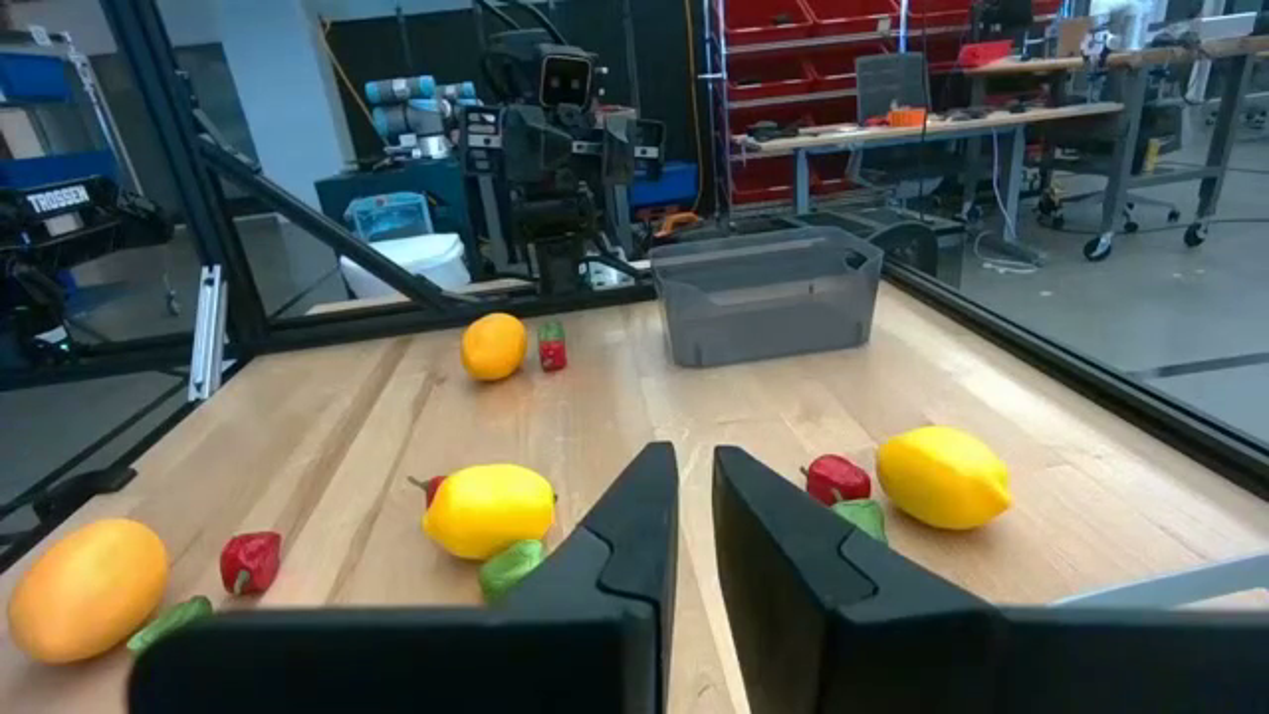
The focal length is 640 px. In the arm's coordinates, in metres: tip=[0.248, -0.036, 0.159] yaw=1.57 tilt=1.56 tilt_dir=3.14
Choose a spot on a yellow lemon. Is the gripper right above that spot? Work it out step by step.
Yellow lemon: pixel (940, 473)
Where the gripper would land: below the image
Gap right in the image: about 0.129 m
Gap up in the image: about 0.188 m
Image right, in the arm's axes = (cos(yaw), sin(yaw)) = (cos(1.57), sin(1.57)) = (0.001, 1.000)
Image up, in the arm's axes = (-sin(yaw), cos(yaw)) = (-1.000, 0.001)
Move = gap right * image right + gap up * image up = 0.129 * (0.001, 1.000) + 0.188 * (-1.000, 0.001) = (-0.188, 0.129) m
Target = tip + move = (0.248, -0.036) + (-0.188, 0.129) = (0.060, 0.093) m
Length of the move = sqrt((-0.188)^2 + 0.129^2) = 0.228 m
Lined up (within 0.02 m)? 0.228 >= 0.02, so no
